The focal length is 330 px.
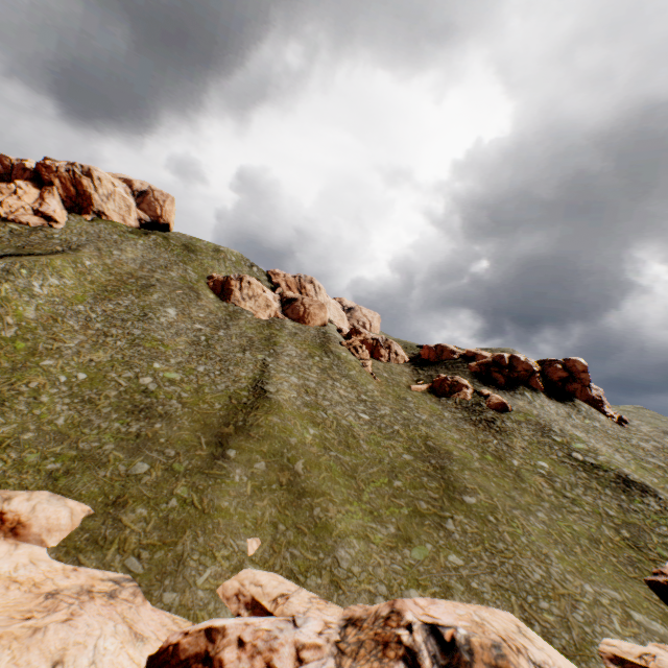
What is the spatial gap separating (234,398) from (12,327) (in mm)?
23373

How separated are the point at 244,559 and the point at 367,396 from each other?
2865 centimetres

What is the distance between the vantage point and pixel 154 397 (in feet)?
109

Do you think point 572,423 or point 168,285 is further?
point 168,285

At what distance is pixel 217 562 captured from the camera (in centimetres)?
1928

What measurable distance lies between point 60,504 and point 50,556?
9.19ft

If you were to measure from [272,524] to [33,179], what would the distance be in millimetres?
82449

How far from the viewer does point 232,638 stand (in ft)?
40.5

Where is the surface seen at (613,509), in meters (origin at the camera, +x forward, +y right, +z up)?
(32.25, 26.96, -16.98)

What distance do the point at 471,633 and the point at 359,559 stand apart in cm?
998

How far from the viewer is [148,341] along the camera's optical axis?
42156mm

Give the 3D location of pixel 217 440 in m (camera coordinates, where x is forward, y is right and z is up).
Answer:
(29.02, -10.11, -9.29)

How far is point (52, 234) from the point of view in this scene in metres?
60.0

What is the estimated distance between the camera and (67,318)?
130 feet

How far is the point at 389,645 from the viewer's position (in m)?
12.2

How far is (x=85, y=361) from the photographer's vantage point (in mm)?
35344

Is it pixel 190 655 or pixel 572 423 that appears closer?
pixel 190 655

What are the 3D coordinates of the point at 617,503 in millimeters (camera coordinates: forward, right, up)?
(33125, 28104, -16821)

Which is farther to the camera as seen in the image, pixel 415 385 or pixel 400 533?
pixel 415 385

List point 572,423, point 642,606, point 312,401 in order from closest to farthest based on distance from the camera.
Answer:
1. point 642,606
2. point 312,401
3. point 572,423

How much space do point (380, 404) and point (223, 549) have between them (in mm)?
28485

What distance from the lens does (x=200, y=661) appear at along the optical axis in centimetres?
1191

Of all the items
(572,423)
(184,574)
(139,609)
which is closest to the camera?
(139,609)
